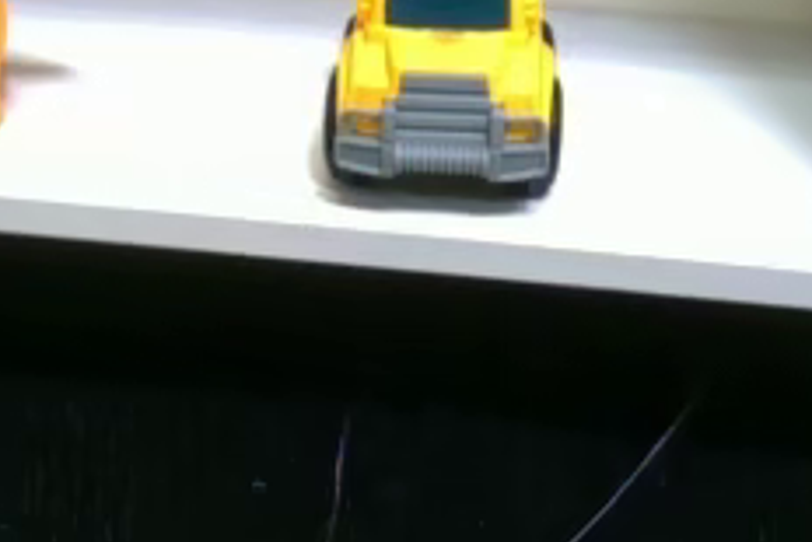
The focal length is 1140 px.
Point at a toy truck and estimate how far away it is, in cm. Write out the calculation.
Position in the image: (442, 82)
Edge pixels: (346, 25), (552, 41)
Apparent span = sqrt((552 - 346)**2 + (41 - 25)**2) = 207 px
True span ~ 5.4 cm
Depth = focal length * true span / apparent span = 1140 * 5.4 / 207 = 29.7 cm
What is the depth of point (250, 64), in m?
0.393
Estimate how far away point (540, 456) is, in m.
0.372
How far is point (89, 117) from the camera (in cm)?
35.2
